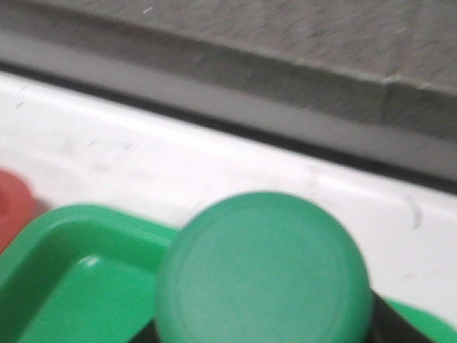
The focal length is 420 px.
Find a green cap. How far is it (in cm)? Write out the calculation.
Pixel: (264, 297)
Edges: (157, 294), (370, 294)
Size in pixels = 370 - 157 = 213 px
Physical size ≈ 3.7 cm
Distance = focal length · physical size / size in pixels = 420 · 3.7 / 213 = 7.3 cm
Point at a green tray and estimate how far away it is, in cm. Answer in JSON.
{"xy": [75, 278], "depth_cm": 25.6}
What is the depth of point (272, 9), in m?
0.305
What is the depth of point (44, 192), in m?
0.299
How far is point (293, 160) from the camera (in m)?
0.335
